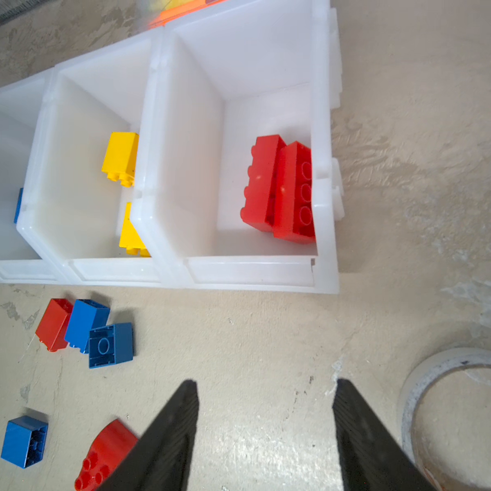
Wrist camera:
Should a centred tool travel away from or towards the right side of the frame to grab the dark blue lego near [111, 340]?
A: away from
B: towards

A

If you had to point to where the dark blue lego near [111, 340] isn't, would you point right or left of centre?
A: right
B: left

A

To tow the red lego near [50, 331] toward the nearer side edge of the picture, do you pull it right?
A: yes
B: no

B

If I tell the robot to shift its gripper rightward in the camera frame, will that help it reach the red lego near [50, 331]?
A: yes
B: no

B

